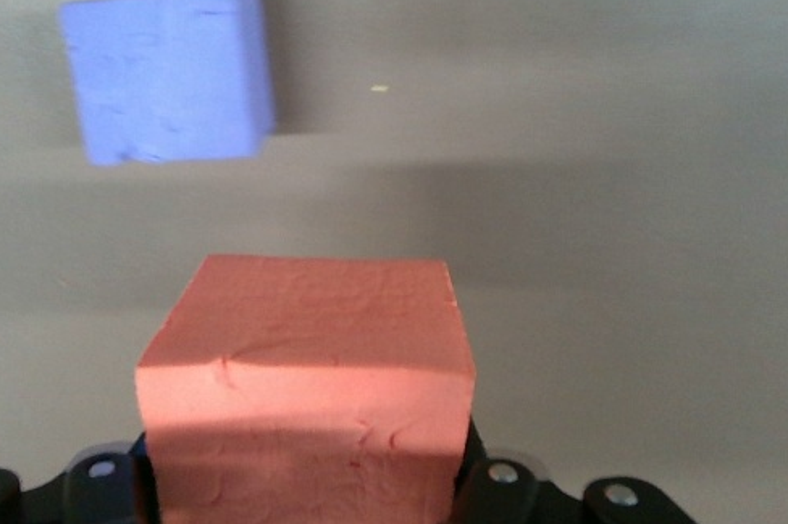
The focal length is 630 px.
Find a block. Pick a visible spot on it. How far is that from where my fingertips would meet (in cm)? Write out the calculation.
Where the fingertips would meet: at (319, 435), depth ≈ 16.4 cm
Block: at (305, 384), depth ≈ 11.2 cm
Ahead = object depth - fingertip depth = 11.2 - 16.4 = -5.2 cm
Right of the fingertips ≈ 0.1 cm
Down from the fingertips ≈ -2.9 cm
Total distance = sqrt(ahead^2 + right^2 + down^2) = sqrt((-5.2)^2 + 0.1^2 + (-2.9)^2) = 6.0 cm
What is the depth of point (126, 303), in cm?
31.0
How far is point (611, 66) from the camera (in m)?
0.275
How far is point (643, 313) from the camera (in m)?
0.313
